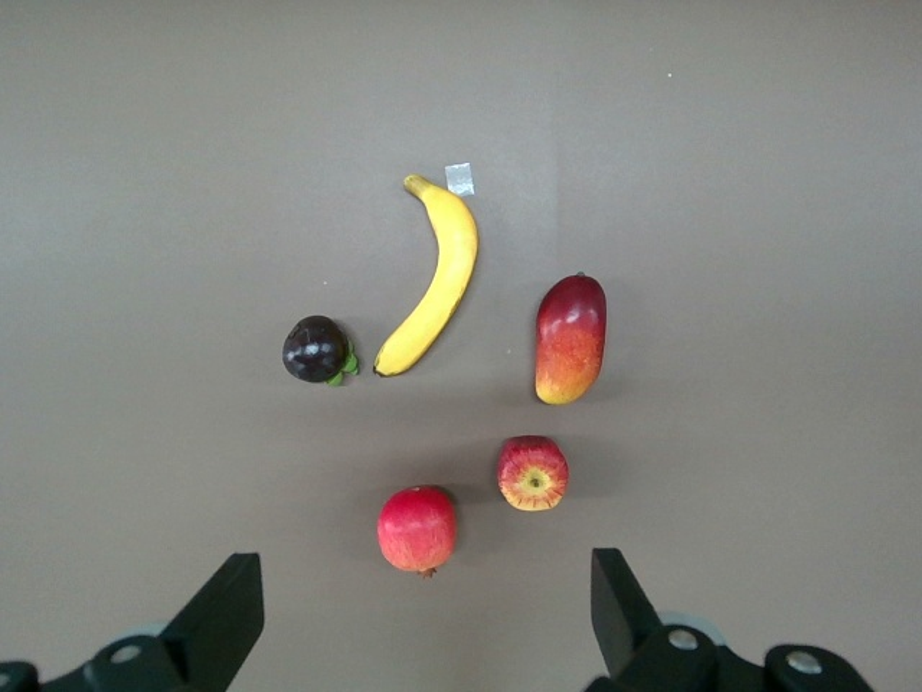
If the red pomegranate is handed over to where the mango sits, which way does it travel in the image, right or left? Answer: right
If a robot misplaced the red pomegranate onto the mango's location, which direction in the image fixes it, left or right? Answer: left
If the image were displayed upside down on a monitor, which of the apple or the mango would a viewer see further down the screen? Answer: the mango
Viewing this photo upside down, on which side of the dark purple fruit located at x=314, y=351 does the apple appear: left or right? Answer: left
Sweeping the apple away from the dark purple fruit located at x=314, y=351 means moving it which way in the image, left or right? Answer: right
